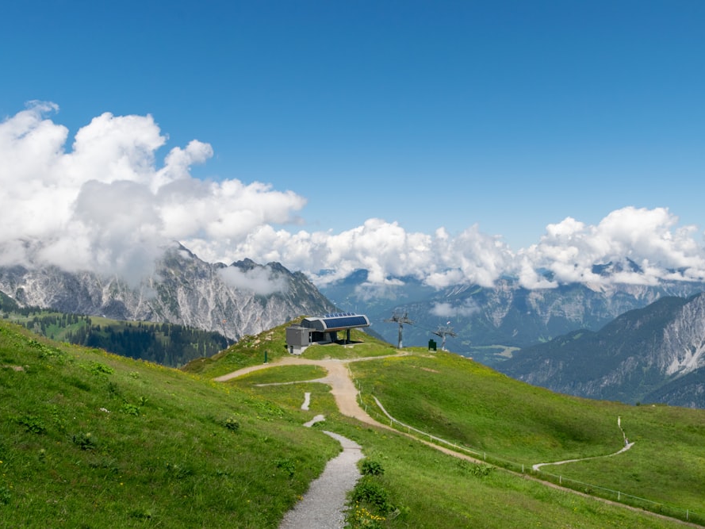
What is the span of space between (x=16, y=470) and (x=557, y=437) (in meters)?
77.1

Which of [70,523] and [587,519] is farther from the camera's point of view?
[587,519]

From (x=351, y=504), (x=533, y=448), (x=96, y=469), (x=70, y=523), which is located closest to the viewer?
(x=70, y=523)

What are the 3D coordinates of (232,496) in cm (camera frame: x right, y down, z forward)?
(-509, 990, 1972)

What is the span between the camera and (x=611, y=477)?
187 ft

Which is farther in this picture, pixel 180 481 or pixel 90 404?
pixel 90 404

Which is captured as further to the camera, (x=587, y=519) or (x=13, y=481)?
(x=587, y=519)

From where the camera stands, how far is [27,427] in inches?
726

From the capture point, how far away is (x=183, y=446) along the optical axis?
74.0 ft

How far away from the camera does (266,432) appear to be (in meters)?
31.8

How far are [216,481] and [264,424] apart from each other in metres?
16.8

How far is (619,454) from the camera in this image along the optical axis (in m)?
68.9

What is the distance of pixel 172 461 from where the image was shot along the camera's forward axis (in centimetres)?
2047

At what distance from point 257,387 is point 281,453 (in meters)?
52.6

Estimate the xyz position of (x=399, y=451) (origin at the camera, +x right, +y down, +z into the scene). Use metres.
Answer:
(4.46, 17.79, 43.52)

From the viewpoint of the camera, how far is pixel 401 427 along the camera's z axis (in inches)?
2441

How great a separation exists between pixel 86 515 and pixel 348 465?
57.8ft

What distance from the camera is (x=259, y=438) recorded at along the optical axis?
94.9 feet

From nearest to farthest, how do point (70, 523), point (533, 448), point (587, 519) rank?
1. point (70, 523)
2. point (587, 519)
3. point (533, 448)

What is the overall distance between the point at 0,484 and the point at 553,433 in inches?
3078

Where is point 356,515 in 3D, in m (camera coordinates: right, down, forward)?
(0.19, 11.31, 20.64)

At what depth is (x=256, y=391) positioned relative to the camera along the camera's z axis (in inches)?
2819

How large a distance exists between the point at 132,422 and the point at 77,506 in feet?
26.2
